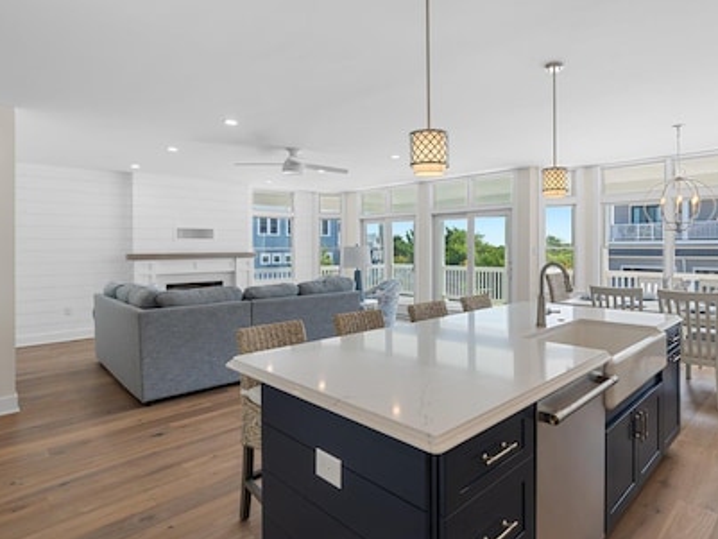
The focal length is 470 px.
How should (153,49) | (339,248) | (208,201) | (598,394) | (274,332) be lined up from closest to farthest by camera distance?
(598,394) → (274,332) → (153,49) → (208,201) → (339,248)

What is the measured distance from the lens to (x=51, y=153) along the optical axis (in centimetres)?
644

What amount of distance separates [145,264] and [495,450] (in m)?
7.35

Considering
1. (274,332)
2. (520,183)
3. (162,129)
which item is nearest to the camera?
(274,332)

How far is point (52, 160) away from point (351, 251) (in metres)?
4.61

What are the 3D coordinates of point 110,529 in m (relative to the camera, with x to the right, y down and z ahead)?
(-1.14, 1.23, 2.58)

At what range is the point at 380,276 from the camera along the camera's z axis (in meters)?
9.73

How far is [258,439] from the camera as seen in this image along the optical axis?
2393mm

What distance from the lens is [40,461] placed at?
11.3 ft

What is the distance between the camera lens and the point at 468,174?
7400 millimetres

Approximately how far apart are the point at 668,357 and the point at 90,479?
3.43 meters

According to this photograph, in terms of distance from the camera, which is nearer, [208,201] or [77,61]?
[77,61]

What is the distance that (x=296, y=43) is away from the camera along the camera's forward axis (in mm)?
2801

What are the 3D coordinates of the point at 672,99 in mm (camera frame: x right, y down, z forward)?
(2553, -1387, 3309)

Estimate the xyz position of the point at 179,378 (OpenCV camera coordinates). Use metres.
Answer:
(-1.49, 0.92, 4.48)

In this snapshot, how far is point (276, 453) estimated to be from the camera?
5.72 feet

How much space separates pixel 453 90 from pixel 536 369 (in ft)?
8.32

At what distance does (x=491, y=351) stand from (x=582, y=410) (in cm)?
41

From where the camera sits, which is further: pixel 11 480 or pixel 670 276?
pixel 670 276

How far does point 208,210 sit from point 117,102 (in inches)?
172

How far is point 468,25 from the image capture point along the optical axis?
7.80 feet

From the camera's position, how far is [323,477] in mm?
1495

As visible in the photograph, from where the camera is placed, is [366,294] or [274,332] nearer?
[274,332]
